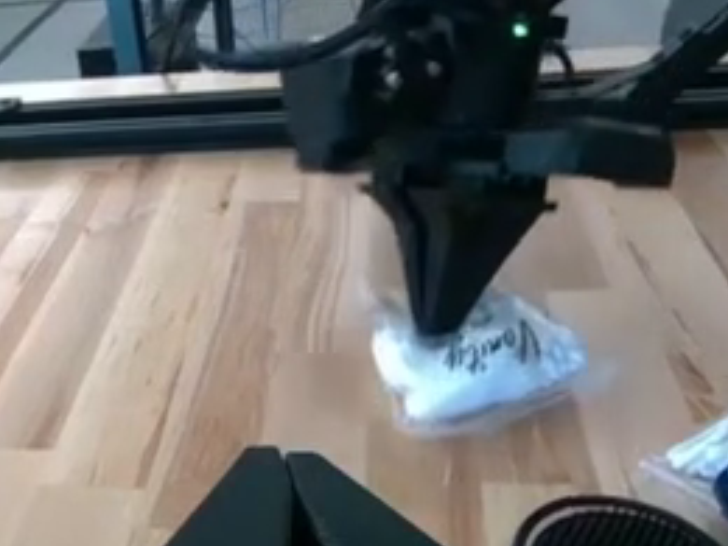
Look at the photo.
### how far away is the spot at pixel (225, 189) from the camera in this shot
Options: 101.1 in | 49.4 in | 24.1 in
24.1 in

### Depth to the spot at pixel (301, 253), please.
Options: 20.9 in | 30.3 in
20.9 in

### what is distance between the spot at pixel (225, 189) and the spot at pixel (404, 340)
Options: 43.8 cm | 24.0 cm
24.0 cm

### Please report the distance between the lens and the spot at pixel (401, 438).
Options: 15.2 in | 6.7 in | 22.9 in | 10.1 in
15.2 in

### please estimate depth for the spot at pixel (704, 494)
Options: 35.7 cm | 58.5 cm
35.7 cm

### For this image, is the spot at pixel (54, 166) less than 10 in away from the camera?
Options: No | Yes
No

